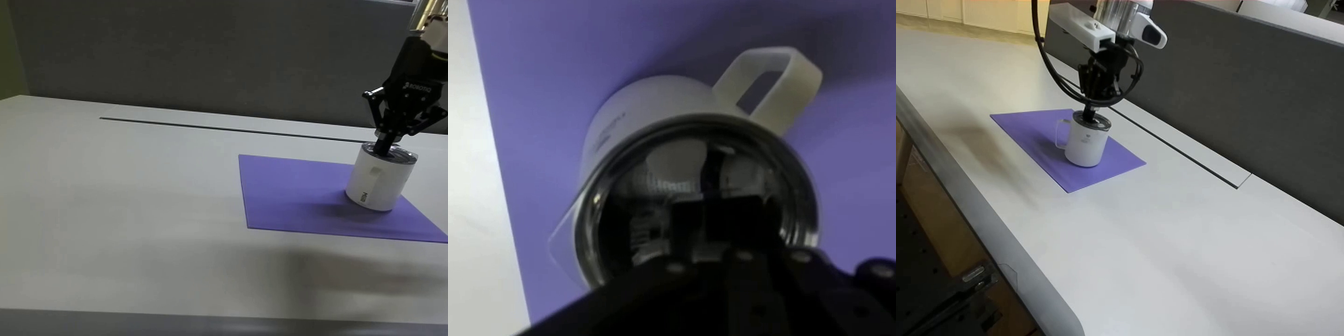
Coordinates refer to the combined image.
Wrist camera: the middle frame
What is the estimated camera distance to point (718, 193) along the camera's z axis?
17.5cm

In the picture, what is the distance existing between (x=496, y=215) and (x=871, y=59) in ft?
0.709

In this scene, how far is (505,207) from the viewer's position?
0.265 m

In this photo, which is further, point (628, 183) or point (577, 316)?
point (628, 183)

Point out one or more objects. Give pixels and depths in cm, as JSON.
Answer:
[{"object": "dark strip", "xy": [712, 171], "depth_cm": 17.7}]

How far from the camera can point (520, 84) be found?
0.245 metres

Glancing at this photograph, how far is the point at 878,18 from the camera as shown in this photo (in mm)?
258

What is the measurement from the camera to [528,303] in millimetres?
285

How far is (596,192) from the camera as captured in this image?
0.166 meters

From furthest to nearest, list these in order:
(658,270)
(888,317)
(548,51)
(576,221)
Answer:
(548,51)
(576,221)
(658,270)
(888,317)

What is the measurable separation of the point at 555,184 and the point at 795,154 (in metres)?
0.142

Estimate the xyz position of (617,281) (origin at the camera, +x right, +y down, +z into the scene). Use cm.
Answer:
(-1.3, 2.6, 11.4)

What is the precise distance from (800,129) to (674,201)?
0.406 feet

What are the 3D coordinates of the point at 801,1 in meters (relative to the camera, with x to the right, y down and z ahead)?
(0.064, -0.082, 0.250)

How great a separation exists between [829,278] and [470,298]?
8.93 inches

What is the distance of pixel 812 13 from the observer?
0.830 feet

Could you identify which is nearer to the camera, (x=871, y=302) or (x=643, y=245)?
(x=871, y=302)

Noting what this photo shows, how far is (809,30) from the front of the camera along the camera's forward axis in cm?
25.6
